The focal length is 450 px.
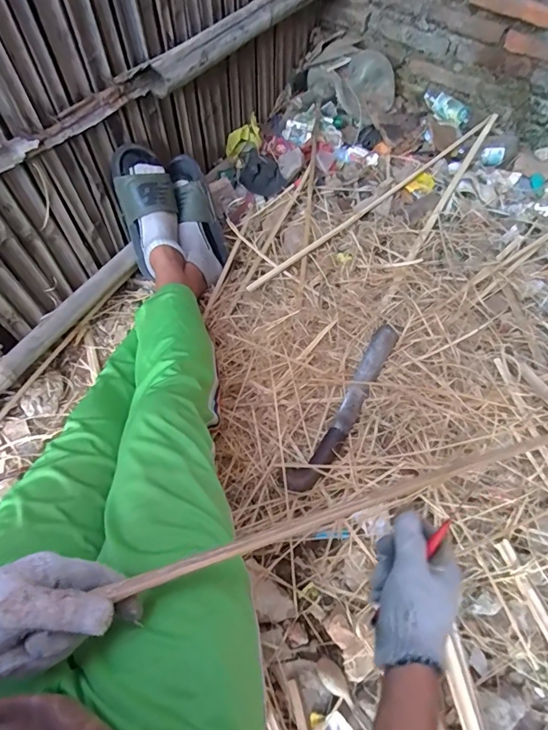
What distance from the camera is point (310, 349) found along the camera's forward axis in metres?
0.900

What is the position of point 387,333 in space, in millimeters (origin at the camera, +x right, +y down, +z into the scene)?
(233, -65, 928)

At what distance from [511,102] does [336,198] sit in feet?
1.867

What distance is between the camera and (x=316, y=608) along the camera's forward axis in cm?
73.1

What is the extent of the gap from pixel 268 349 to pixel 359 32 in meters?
1.069

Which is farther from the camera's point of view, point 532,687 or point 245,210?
point 245,210

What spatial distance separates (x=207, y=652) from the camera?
40.9cm

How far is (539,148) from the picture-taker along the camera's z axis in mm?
1242

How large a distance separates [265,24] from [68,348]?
84.0cm

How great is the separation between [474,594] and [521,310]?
61.0cm

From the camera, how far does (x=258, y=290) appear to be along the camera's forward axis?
99.6cm

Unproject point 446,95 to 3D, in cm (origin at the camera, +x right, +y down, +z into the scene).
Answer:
(48.9, -76.4, 127.8)

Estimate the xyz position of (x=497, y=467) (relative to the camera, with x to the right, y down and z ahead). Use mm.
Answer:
(407, 186, 822)

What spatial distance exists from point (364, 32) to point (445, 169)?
507 mm

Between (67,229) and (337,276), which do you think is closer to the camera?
(67,229)

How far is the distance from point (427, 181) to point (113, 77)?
30.61 inches

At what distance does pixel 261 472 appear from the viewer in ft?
2.553

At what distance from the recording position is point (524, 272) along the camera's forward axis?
1039mm

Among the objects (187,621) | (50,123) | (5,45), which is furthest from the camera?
(50,123)

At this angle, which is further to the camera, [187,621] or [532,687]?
[532,687]

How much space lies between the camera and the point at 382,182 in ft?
3.729

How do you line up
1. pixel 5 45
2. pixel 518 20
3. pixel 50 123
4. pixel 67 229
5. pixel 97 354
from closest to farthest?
pixel 5 45
pixel 50 123
pixel 67 229
pixel 97 354
pixel 518 20

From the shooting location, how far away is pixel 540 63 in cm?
113.5
